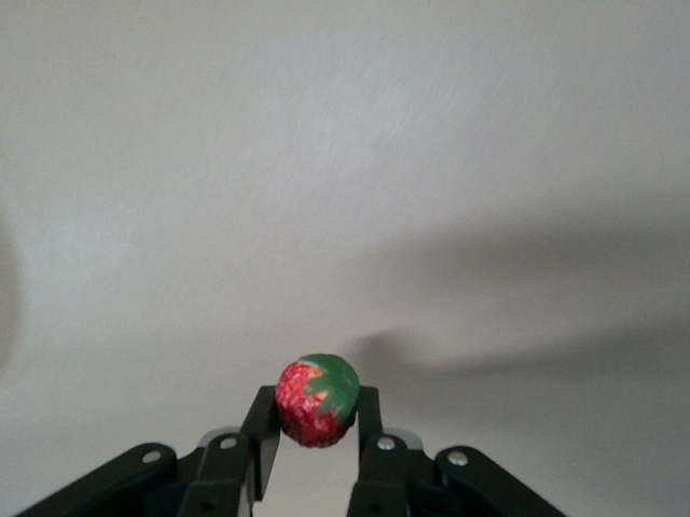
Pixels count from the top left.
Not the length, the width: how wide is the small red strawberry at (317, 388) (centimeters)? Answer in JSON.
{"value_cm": 2.8}
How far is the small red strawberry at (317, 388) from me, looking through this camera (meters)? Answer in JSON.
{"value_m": 0.143}
